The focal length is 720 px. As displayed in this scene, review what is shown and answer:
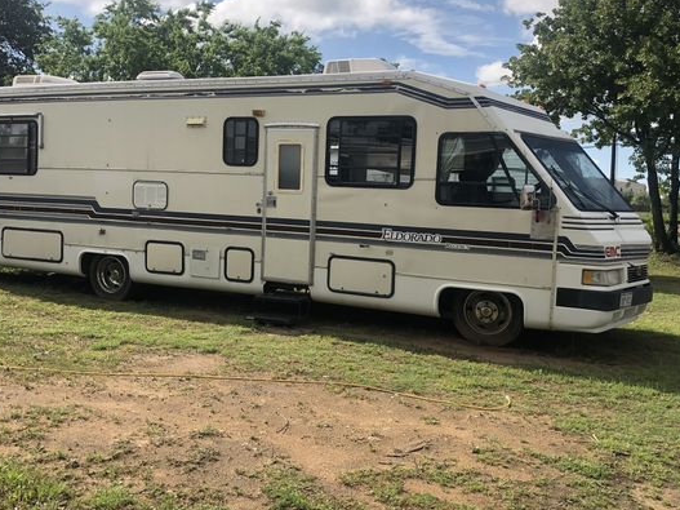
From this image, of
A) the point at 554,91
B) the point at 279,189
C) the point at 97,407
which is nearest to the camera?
the point at 97,407

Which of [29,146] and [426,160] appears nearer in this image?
[426,160]

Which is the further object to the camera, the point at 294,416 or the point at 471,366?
the point at 471,366

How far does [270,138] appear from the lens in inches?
321

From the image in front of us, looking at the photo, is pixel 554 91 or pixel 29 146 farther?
pixel 554 91

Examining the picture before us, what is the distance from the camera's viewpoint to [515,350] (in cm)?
746

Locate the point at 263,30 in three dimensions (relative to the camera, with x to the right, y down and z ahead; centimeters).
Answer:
(-259, -764, 2430)

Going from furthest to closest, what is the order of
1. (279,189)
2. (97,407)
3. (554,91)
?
(554,91)
(279,189)
(97,407)

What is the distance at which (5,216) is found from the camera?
9752 millimetres

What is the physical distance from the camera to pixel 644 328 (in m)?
8.97

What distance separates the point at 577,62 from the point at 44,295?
41.9 feet

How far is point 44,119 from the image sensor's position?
9.42 metres

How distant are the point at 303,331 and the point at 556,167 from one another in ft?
10.5

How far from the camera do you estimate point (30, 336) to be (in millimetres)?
7189

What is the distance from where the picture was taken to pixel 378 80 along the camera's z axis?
7645 millimetres

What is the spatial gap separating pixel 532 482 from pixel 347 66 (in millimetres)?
5231

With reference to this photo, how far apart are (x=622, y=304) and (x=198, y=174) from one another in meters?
4.91

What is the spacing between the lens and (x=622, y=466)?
4487mm

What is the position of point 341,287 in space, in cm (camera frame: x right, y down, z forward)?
(1, 35, 792)

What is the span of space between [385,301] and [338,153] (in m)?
1.70

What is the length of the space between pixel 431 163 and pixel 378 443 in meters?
3.55

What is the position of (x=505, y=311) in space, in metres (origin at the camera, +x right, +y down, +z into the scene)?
(1.71, 0.59, 7.48)

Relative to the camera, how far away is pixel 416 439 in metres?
4.83
